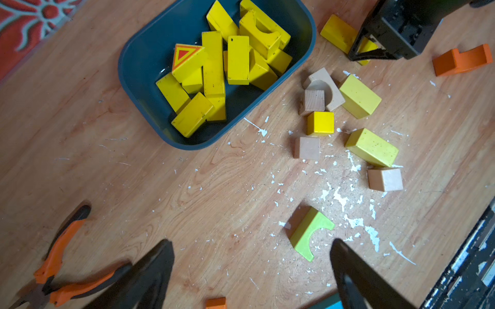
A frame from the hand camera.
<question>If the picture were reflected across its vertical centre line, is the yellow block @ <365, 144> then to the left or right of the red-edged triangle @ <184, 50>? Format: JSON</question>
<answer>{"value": "left"}</answer>
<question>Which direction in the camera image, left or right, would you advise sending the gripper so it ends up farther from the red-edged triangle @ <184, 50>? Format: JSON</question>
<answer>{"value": "right"}</answer>
